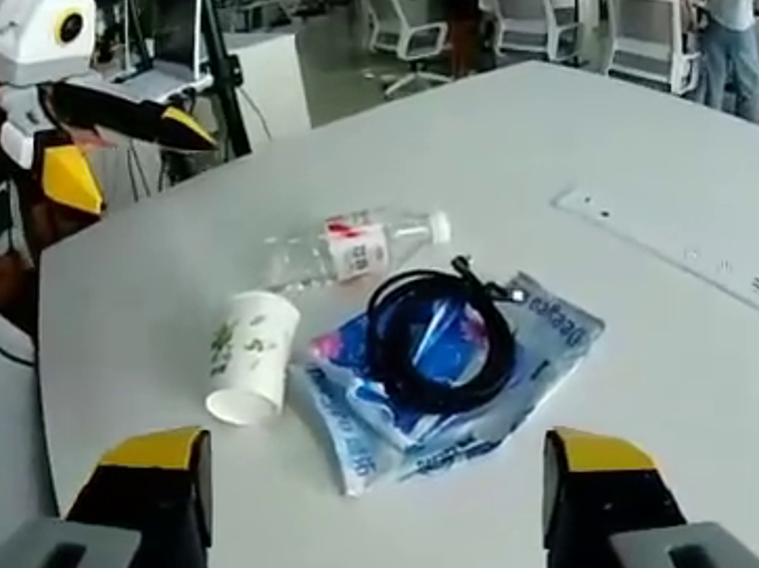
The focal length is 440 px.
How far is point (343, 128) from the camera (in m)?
0.759
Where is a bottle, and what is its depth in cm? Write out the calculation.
Pixel: (371, 241)
Edge pixels: (268, 263), (450, 226)
Apparent size = √((450 - 268)² + (263 - 226)²) = 186 px
Physical size ≈ 17.5 cm
Distance = focal length × physical size / apparent size = 440 × 17.5 / 186 = 41.4 cm
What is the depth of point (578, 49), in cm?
288.0
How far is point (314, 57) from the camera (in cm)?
442.9
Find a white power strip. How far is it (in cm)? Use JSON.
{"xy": [737, 280], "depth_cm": 32.7}
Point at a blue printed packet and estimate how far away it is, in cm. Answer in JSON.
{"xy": [383, 443], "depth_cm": 25.7}
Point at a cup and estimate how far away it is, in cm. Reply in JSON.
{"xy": [249, 345], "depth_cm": 28.4}
